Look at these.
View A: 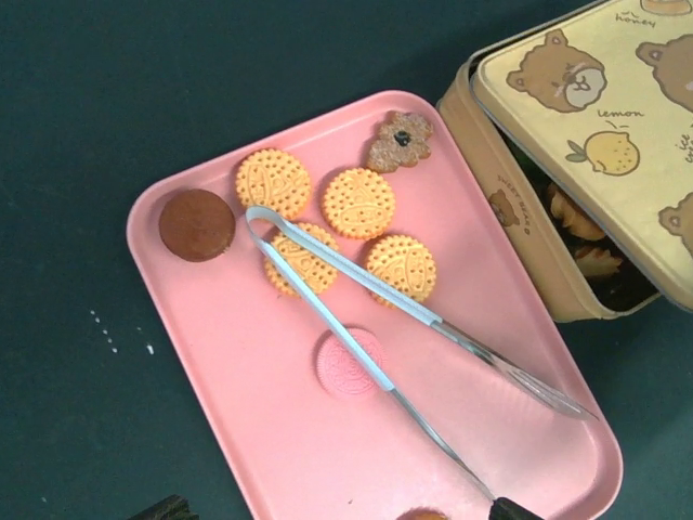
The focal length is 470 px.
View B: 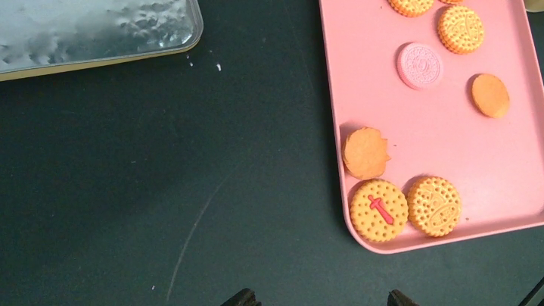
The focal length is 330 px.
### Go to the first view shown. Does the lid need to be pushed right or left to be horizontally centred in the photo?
left

